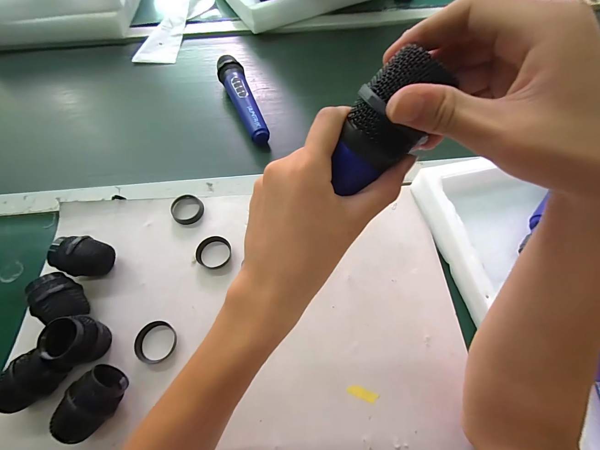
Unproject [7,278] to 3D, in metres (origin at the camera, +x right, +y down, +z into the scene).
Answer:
(-0.375, 0.068, 0.367)

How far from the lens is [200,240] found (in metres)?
0.388

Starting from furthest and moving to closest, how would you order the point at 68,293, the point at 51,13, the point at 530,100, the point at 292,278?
1. the point at 51,13
2. the point at 68,293
3. the point at 292,278
4. the point at 530,100

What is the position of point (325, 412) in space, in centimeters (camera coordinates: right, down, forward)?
(2.6, 19.2, 29.3)

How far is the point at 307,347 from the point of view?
1.072ft

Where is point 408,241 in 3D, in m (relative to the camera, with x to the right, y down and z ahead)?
(0.148, 0.022, 0.389)

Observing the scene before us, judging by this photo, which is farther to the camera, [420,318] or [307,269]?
[420,318]

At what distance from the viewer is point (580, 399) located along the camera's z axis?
0.672 feet

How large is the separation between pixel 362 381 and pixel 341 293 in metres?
0.096

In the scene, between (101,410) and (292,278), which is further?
(101,410)

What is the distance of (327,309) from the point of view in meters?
0.348

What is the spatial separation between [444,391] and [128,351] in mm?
347

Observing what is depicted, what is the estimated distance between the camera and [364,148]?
0.170 metres

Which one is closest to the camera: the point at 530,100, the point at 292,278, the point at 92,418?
the point at 530,100

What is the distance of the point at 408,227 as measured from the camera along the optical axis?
0.398m

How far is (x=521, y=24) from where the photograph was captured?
12.6 centimetres

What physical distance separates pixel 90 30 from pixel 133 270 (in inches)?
23.01

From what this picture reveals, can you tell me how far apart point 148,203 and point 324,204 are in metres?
0.341

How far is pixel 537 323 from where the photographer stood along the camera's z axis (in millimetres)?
181

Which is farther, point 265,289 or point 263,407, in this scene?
point 263,407

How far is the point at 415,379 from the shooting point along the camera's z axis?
30.5cm

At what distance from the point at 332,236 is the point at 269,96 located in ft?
1.510

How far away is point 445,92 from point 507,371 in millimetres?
199
